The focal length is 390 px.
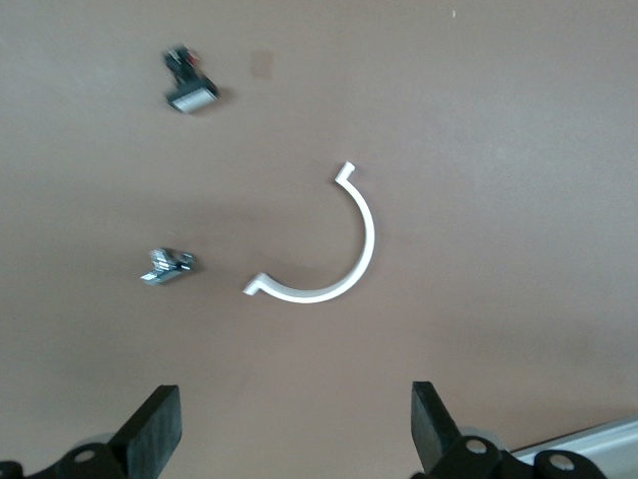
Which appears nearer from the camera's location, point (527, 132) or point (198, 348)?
point (527, 132)

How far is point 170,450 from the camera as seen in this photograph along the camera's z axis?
14.1 cm

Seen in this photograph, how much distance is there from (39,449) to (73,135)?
1.411ft

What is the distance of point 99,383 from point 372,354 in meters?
0.363

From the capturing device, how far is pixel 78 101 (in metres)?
0.455

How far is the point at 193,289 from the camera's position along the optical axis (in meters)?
0.490

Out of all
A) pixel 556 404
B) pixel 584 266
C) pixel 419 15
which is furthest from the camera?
pixel 556 404

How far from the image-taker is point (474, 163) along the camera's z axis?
0.448 meters

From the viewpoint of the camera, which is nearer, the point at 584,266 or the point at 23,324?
the point at 584,266

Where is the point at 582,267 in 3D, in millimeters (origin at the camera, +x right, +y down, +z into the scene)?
(317, 34, 464)

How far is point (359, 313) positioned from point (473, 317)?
140mm

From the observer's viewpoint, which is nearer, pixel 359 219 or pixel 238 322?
pixel 359 219

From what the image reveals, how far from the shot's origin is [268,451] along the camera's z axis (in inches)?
20.76

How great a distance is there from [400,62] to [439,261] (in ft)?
0.759

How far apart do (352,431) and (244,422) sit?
14.4cm

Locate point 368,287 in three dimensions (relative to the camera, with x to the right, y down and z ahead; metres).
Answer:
(0.061, 0.059, 0.481)

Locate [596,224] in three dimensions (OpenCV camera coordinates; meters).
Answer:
(0.326, -0.017, 0.454)

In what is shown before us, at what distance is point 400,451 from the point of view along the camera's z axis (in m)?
0.519

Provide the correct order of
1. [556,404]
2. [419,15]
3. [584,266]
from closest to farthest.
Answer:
1. [419,15]
2. [584,266]
3. [556,404]

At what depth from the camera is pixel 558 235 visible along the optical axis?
0.459 meters

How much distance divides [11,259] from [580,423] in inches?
29.84

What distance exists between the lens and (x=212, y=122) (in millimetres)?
452

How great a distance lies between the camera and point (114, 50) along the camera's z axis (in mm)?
443
